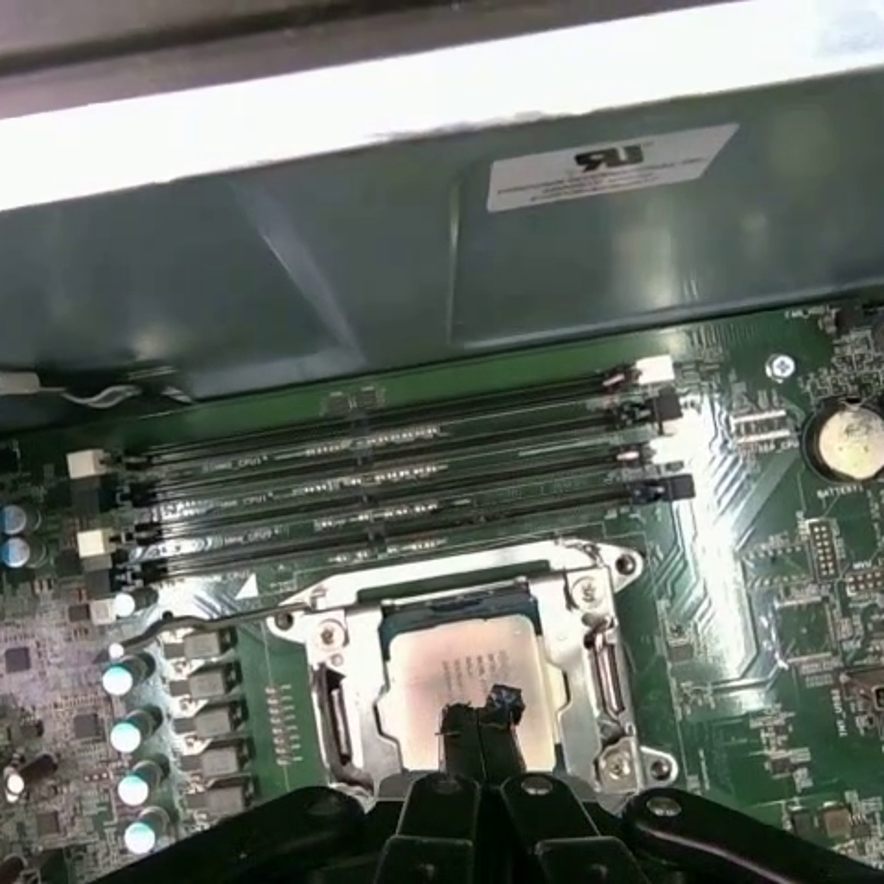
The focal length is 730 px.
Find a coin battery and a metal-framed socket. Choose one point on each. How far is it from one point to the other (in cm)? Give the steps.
Coin battery: at (849, 441), depth ~ 19.8 cm
Metal-framed socket: at (328, 708), depth ~ 19.6 cm
Difference in the image plane ~ 15.9 cm
Depth difference = 19.8 - 19.6 = 0.2 cm
Straight-line distance = sqrt(difference in the image plane**2 + depth difference**2) = sqrt(15.9**2 + 0.2**2) = 15.9 cm
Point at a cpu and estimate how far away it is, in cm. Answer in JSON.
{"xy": [431, 669], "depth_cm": 19.3}
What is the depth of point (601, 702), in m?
0.19
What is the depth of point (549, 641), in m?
0.19
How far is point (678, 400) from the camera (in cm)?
18.8
